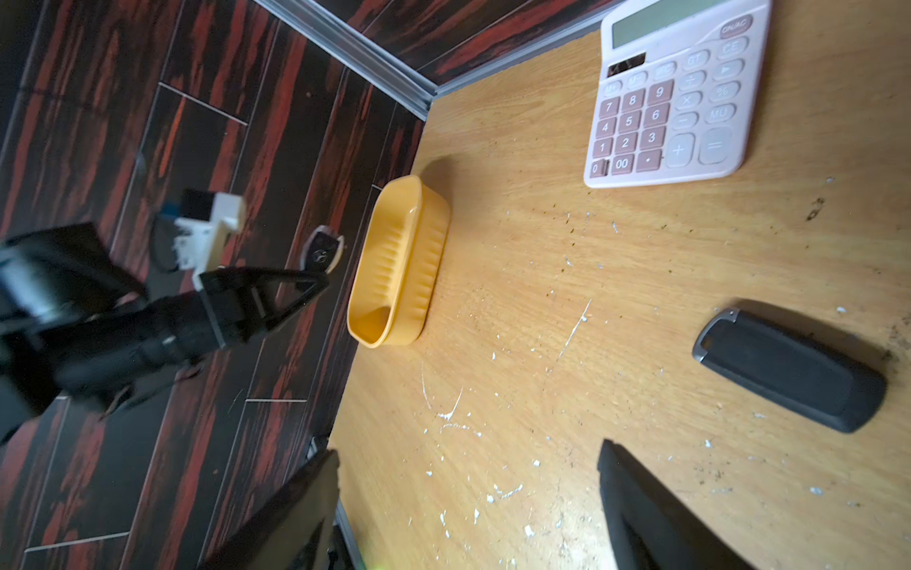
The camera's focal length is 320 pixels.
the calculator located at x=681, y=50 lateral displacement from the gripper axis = right by 0.170m
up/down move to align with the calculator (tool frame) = up by 0.128m
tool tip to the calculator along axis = 0.238m
